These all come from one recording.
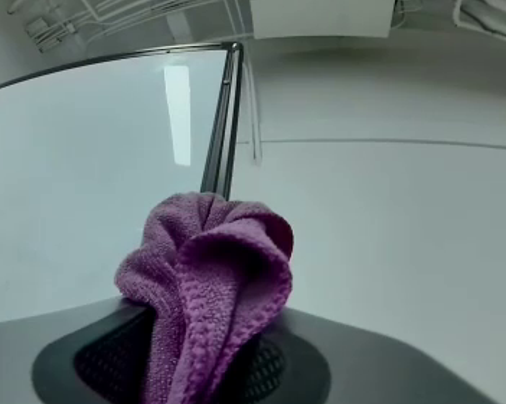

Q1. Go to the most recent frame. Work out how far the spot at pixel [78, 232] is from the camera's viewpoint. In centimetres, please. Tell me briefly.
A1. About 13.1 centimetres.

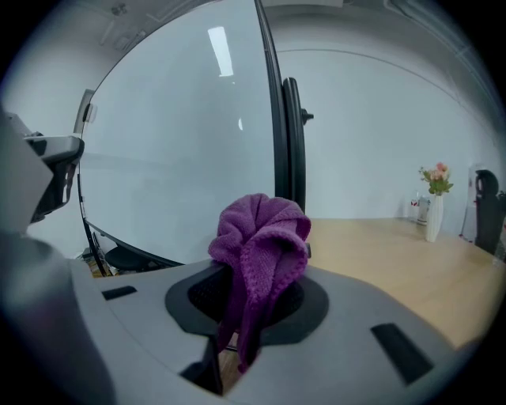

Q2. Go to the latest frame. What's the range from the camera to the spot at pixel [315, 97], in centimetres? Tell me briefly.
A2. Roughly 64.6 centimetres.

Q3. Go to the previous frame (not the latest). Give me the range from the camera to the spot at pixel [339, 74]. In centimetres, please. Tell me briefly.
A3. Looks like 127.6 centimetres.

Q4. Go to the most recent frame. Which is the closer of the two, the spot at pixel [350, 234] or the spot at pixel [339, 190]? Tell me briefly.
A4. The spot at pixel [350, 234] is the nearer one.

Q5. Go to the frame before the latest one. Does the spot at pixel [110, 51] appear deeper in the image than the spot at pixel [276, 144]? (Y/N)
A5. Y

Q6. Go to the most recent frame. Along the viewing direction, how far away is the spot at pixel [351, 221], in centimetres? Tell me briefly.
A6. About 62.8 centimetres.

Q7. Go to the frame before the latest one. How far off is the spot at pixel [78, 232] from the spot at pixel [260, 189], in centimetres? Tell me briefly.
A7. Close to 82.7 centimetres.

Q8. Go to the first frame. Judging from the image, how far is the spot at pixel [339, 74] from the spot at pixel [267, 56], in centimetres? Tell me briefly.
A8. Estimated: 52.8 centimetres.

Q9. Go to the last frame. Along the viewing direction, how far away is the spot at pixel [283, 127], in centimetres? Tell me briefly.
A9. Maybe 14.9 centimetres.

